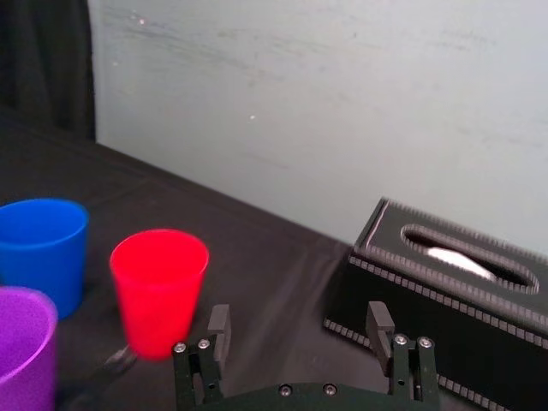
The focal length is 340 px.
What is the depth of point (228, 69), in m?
0.745
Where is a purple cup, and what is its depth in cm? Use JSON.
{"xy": [21, 351], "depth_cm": 20.3}
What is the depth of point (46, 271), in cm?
23.0
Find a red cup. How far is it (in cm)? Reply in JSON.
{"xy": [157, 288], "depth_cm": 20.6}
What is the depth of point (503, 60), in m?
0.557
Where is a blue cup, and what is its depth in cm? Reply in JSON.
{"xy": [40, 253], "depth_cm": 22.0}
